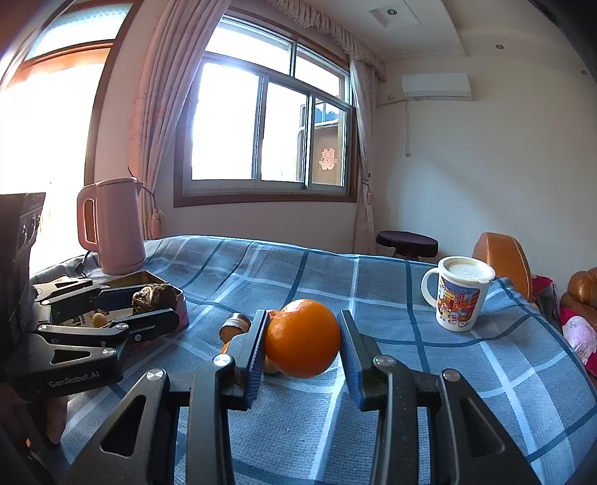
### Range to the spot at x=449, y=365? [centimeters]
21.4 cm.

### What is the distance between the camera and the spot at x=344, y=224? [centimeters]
229.3 cm.

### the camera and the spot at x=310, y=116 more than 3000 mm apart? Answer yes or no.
No.

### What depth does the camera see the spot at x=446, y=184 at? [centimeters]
189.6 cm.

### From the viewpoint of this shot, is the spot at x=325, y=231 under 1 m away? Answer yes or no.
No.

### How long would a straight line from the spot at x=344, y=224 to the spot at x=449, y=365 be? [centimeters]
214.6 cm.

